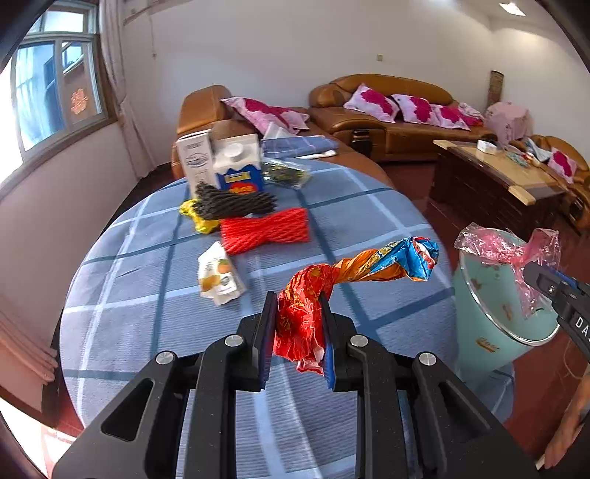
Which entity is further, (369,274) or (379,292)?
(379,292)

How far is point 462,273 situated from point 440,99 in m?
3.036

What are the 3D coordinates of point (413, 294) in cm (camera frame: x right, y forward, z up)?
(11.8, 20.3, -5.2)

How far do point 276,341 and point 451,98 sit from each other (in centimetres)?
350.4

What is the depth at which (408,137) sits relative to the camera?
1.683 meters

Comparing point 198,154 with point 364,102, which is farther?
point 364,102

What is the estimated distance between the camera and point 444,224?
123.0cm

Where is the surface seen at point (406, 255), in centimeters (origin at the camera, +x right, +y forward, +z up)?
(7.4, 13.9, -0.9)

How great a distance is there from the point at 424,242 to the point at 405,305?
0.282ft

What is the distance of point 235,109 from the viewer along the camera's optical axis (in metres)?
1.201

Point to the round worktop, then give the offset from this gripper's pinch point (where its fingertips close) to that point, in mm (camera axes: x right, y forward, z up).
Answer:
[148, 280], offset (-197, 125, -16)

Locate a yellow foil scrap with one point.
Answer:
(195, 217)

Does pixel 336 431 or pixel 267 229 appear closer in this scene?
pixel 336 431

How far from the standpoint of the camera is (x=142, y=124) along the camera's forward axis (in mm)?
1879

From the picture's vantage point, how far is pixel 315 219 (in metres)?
0.323

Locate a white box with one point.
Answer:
[195,157]

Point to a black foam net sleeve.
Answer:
(236, 203)

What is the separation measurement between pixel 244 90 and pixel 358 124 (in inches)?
52.21

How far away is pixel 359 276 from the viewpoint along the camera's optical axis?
140 mm

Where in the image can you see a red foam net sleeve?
(266,229)

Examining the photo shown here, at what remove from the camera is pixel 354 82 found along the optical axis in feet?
6.276

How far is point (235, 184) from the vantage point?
0.347 m
